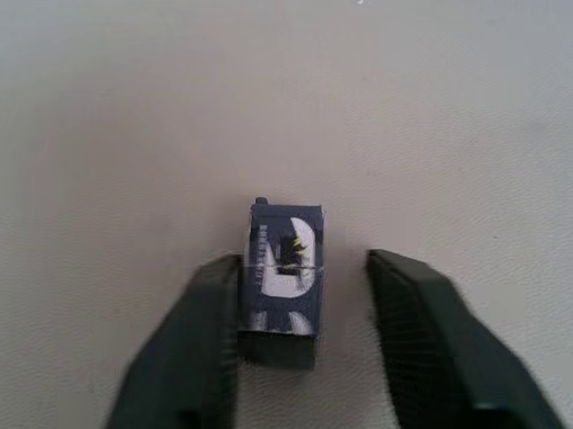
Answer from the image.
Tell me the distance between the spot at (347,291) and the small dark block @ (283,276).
0.8in

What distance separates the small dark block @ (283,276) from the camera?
3.5in

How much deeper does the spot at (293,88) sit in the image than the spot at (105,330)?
1.1in

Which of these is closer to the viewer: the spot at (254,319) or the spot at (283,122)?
the spot at (254,319)

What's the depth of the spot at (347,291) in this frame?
4.0in

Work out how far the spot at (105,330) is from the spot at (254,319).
1.4in

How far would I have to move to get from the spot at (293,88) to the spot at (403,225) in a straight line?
1.9in

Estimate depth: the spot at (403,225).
4.2in

